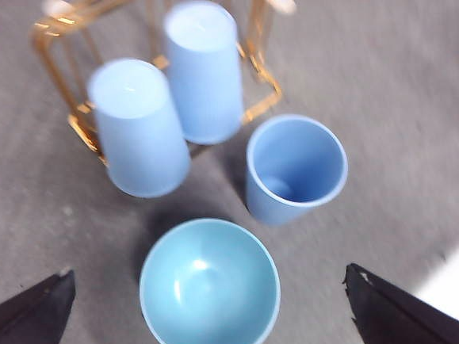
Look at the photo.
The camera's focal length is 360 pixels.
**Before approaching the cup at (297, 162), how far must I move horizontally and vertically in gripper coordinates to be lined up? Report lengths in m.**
0.087 meters to the right; 0.031 meters down.

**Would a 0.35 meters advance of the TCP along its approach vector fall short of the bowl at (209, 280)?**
No.

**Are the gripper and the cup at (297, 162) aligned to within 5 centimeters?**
No.

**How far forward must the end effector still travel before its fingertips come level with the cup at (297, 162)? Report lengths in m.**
About 0.250 meters.

